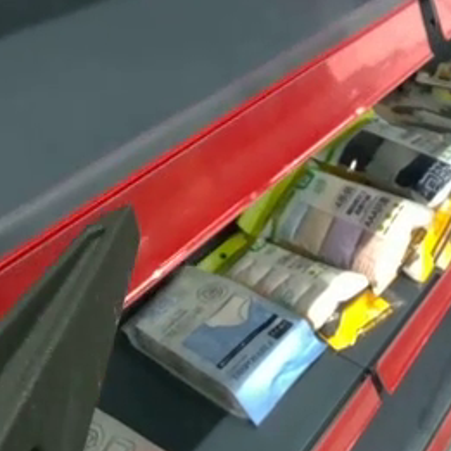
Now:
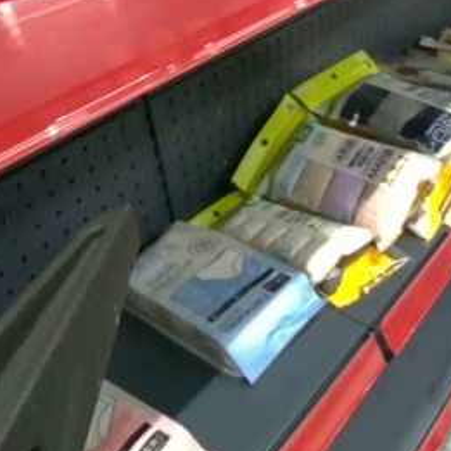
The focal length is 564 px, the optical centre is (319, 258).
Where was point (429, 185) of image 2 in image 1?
[422, 231]
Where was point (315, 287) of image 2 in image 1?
[315, 332]
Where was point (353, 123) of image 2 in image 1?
[351, 169]
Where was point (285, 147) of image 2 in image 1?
[288, 192]
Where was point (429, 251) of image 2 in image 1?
[422, 293]
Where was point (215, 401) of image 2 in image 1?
[224, 442]
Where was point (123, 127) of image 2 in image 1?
hidden
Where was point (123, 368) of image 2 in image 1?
[139, 413]
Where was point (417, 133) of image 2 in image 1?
[411, 182]
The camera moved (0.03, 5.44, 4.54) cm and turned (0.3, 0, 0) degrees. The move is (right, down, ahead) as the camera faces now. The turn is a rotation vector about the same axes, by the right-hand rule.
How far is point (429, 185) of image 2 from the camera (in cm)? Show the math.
Match in image 1: (422, 231)
Lens distortion: small
Without the rotation = (422, 231) rotated by (-0.3, 0, 0) degrees = (422, 234)
Disparity in y = 234 − 185 = 49 px
Pixels from centre = 234 − 258 = -24 px
Depth = (focal length × move down − pixels from centre × move ahead) ÷ disparity = (564 × 5.44 − (-24) × 4.54) ÷ 49 = (3068.16 − (-108.96)) ÷ 49 = 3177.12 ÷ 49 = 64.8 cm
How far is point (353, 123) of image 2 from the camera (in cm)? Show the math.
Match in image 1: (351, 169)
Lens distortion: small
Without the rotation = (351, 169) rotated by (-0.3, 0, 0) degrees = (351, 172)
Disparity in y = 172 − 123 = 49 px
Pixels from centre = 172 − 258 = -86 px
Depth = (focal length × move down − pixels from centre × move ahead) ÷ disparity = (564 × 5.44 − (-86) × 4.54) ÷ 49 = (3068.16 − (-390.44)) ÷ 49 = 3458.6 ÷ 49 = 70.6 cm
